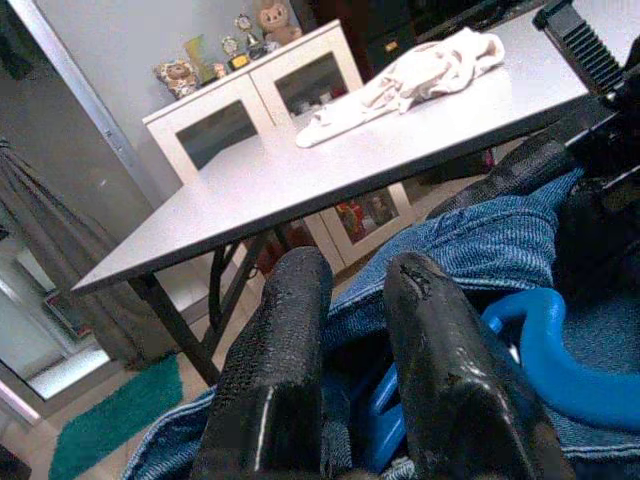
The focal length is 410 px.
In terms of depth, which comes first from the camera: the point at x=621, y=417 or the point at x=345, y=102? The point at x=621, y=417
Taking depth into account, what's the distance between the point at x=621, y=417 and the point at x=486, y=130, in inches? 16.2 inches
Which is closer to where the photo was taken from, the point at x=224, y=94 or the point at x=210, y=74? The point at x=224, y=94
How far does the camera sit from the point at x=486, y=130, in inches? 16.9 inches
The point at x=161, y=117 is how far from the point at x=210, y=74, in inches? 14.2 inches
Hey, which is nearer the camera, the point at x=161, y=117 or the point at x=429, y=59? The point at x=429, y=59
Checking: how far is the point at x=345, y=102 from the point at x=224, y=94, in inches? 20.9 inches
